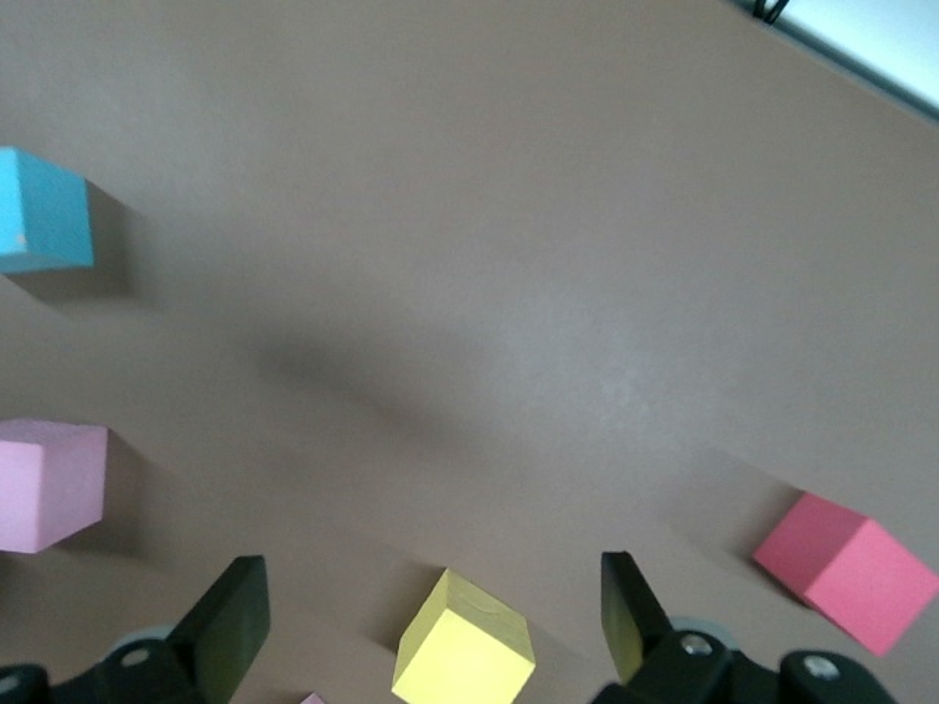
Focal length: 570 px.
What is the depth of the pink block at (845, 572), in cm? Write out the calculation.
Real size ≈ 6.0 cm
Endpoints: (816, 608), (882, 529)
Apparent size = √((882 − 816)² + (608 − 529)²) = 103 px
Depth = focal length × real size / apparent size = 570 × 6.0 / 103 = 33.2 cm
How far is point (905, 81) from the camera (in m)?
0.382
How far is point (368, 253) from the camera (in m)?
0.378
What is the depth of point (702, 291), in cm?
38.3
